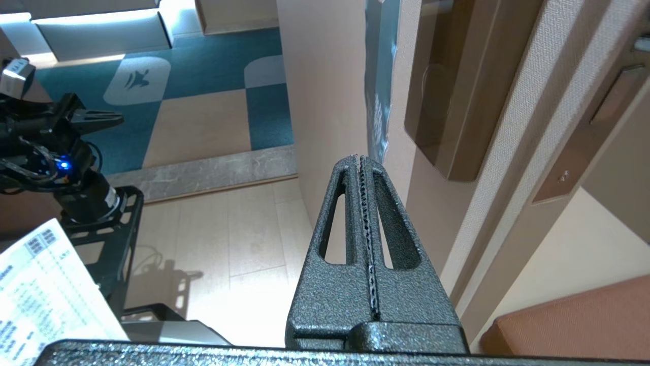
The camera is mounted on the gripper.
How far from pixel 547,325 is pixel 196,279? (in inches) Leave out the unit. 40.7
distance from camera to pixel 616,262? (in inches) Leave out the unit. 23.1
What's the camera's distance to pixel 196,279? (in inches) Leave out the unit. 44.9
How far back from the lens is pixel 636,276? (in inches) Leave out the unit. 22.3
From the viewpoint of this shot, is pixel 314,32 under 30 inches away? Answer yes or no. yes
